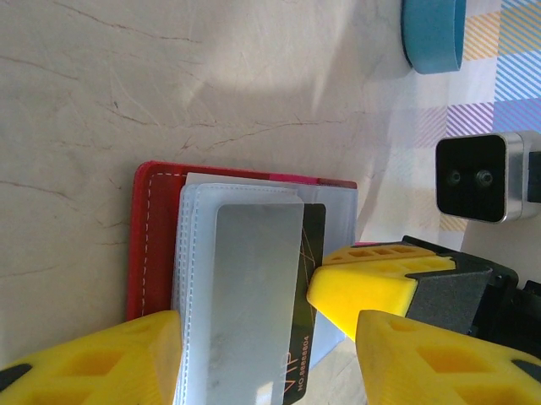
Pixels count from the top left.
lateral move to align with the black credit card (mm; use signs: + is right) ... 18
hand-cam up/down offset from the tool axis to the card holder seen at (237, 231) (mm; positive means up) ... 20
end effector lateral offset to the card holder seen at (237, 231) (mm; count right as positive) ... -9
